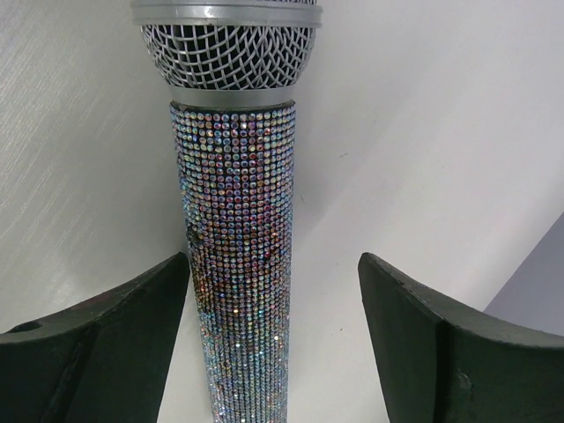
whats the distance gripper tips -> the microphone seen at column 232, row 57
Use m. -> roughly 0.090 meters
